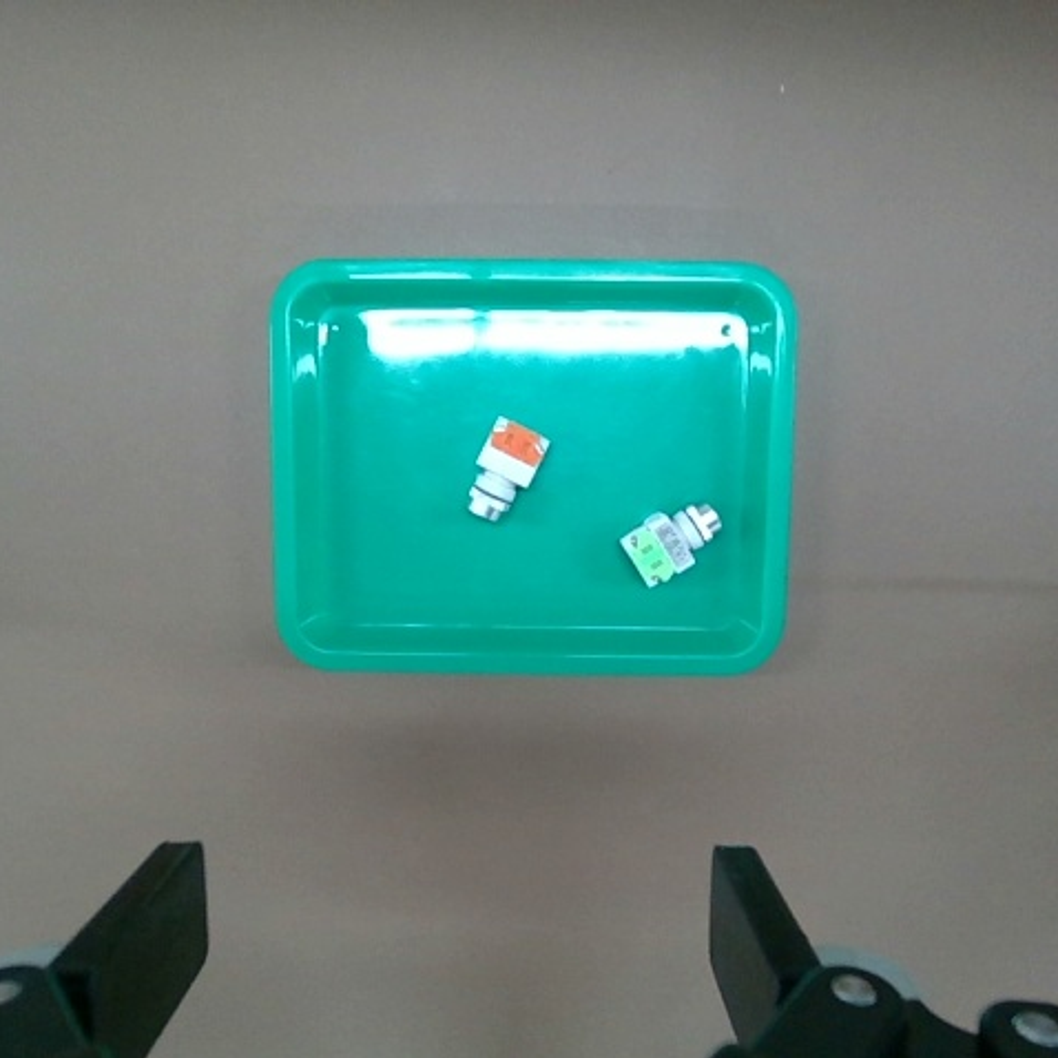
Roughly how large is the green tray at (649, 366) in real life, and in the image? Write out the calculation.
True size ~ 33.1 cm
Edge pixels: (273, 463), (791, 470)
Apparent size = sqrt((791 - 273)**2 + (470 - 463)**2) = 518 px
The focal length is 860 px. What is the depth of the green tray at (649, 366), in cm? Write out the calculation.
Distance from the camera = focal length * true size / apparent size = 860 * 33.1 / 518 = 55.0 cm
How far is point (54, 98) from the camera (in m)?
0.553
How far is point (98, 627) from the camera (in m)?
0.592
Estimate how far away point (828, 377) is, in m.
0.566
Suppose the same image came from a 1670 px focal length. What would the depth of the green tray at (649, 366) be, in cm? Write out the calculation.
Distance from the camera = focal length * true size / apparent size = 1670 * 33.1 / 518 = 106.7 cm
